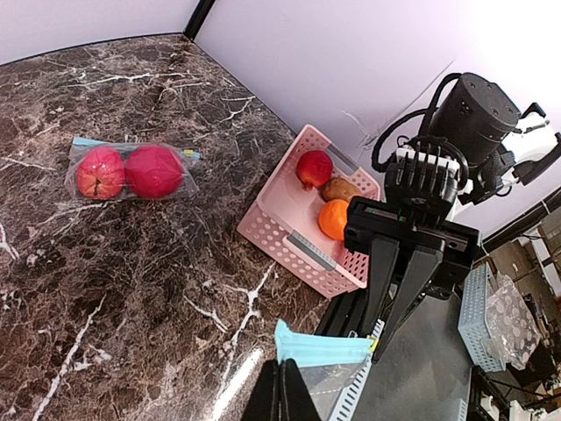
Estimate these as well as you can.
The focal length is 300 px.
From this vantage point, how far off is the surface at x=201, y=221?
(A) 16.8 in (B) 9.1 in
A
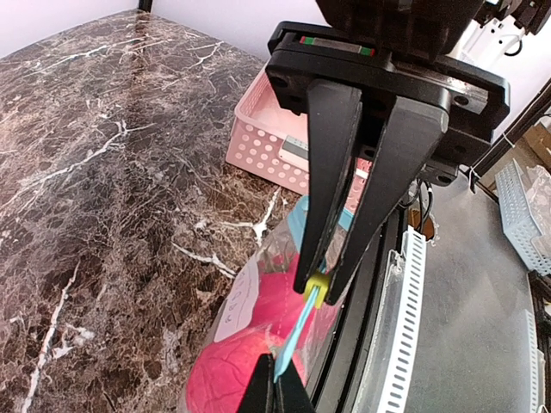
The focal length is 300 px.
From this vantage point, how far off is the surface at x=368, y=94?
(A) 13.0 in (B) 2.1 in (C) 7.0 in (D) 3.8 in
D
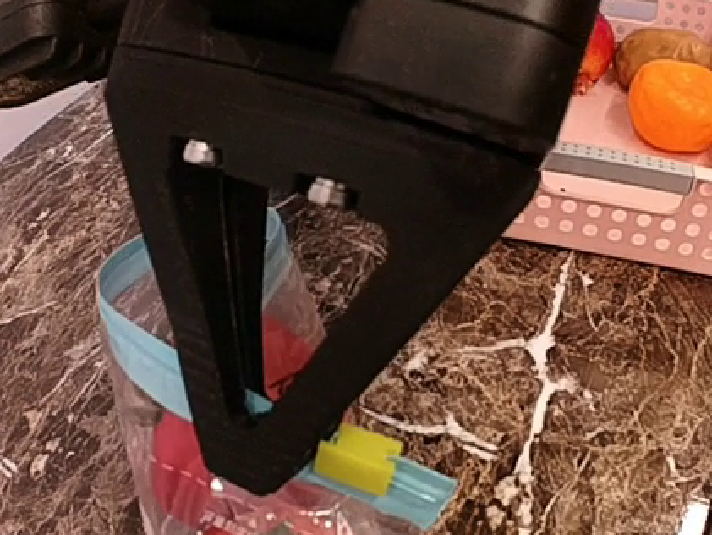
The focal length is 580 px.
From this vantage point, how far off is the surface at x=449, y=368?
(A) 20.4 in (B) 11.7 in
B
